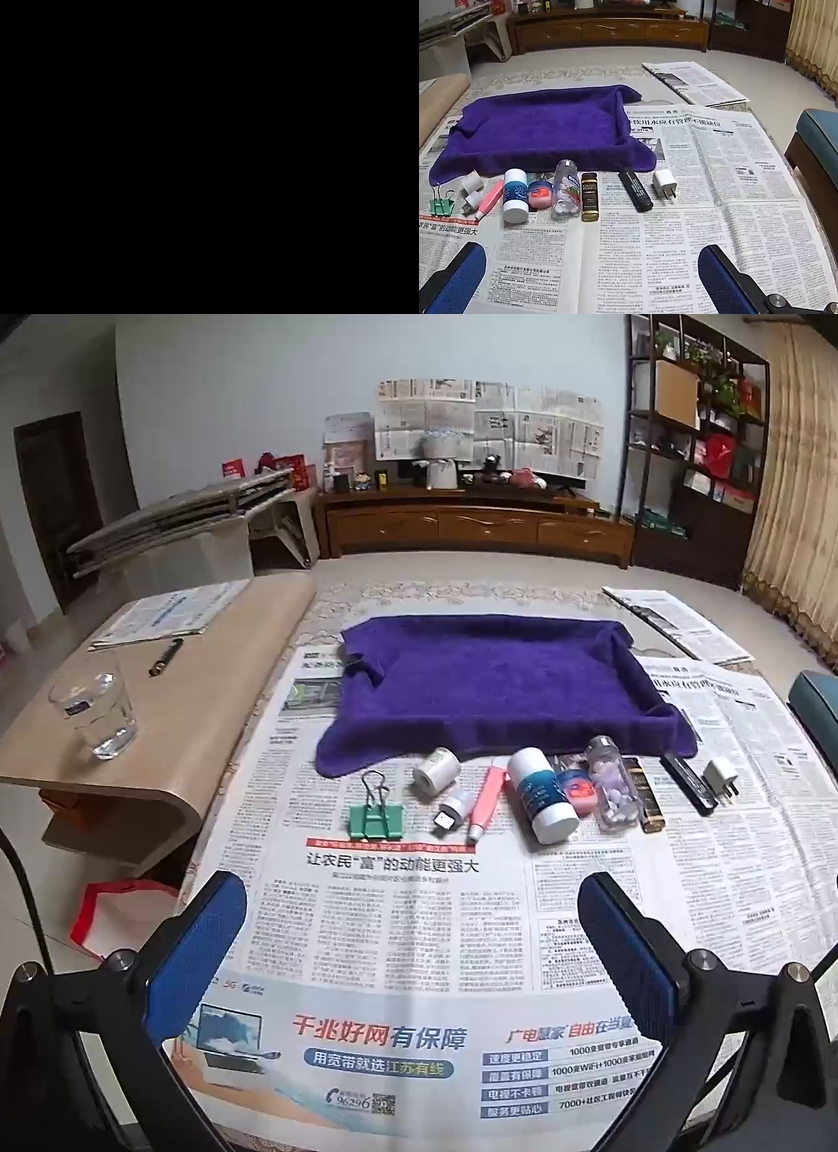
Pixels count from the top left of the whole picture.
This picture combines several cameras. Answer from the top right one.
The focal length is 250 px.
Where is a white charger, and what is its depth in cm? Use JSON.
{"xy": [665, 183], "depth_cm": 33.6}
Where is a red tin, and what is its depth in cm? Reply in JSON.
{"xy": [540, 194], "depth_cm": 34.4}
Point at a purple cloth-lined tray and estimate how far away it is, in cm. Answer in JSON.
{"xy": [542, 132], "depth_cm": 46.9}
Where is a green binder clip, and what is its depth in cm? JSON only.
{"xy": [441, 207], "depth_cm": 35.6}
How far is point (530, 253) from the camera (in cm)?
29.9
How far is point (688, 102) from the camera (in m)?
0.530
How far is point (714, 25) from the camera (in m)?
1.853
